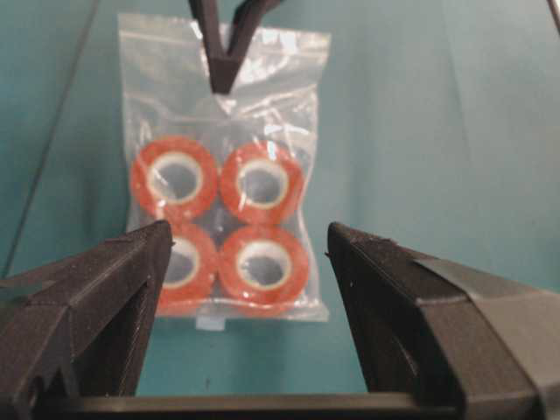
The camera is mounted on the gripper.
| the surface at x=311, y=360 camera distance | 34.5 cm |
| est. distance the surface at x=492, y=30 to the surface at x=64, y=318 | 54.1 cm |
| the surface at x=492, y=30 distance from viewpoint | 52.9 cm |
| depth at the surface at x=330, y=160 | 41.6 cm |
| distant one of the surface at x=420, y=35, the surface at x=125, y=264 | the surface at x=420, y=35 |
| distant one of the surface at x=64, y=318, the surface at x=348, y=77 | the surface at x=348, y=77 |
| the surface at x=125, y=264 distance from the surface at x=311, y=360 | 25.6 cm |
